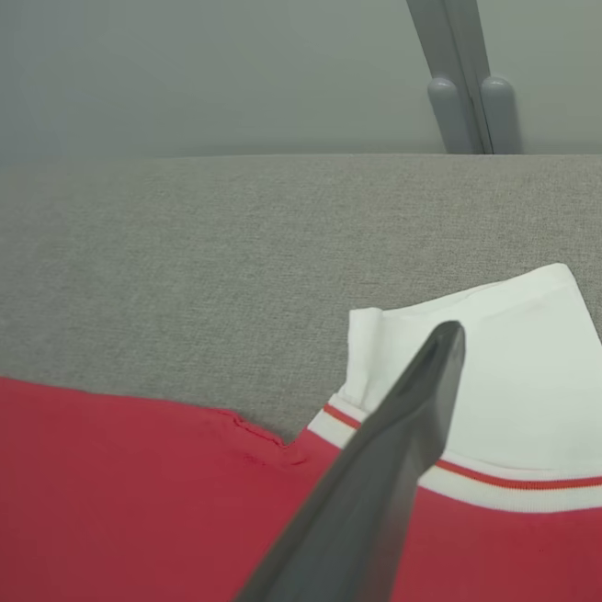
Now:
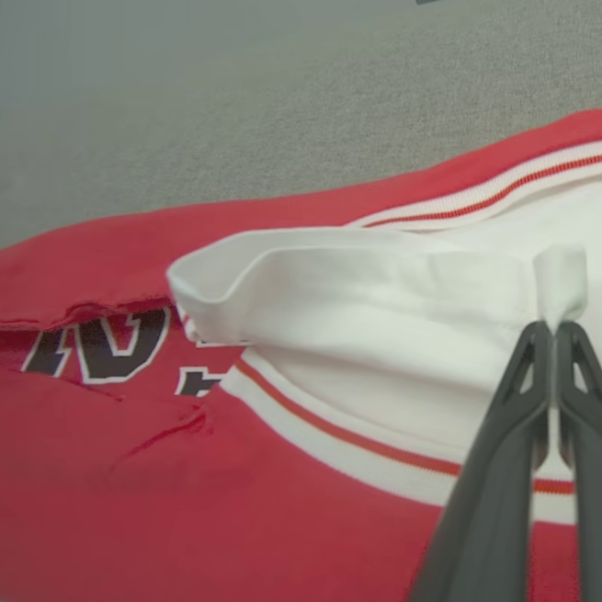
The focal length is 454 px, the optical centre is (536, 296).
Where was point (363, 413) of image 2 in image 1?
out of view
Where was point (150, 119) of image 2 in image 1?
[115, 313]
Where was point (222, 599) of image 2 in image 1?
out of view
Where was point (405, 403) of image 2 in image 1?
out of view
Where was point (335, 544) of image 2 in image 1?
out of view
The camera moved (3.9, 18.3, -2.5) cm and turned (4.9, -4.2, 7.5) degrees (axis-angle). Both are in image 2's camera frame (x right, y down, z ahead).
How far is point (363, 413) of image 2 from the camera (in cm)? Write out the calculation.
Same point in image 1: out of view, so can't triangulate
Depth by eye ≈ 14.3 cm
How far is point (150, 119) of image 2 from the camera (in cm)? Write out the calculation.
Same point in image 1: (115, 313)
Lens distortion: too large to triangulate
Depth by eye ≈ 29.6 cm
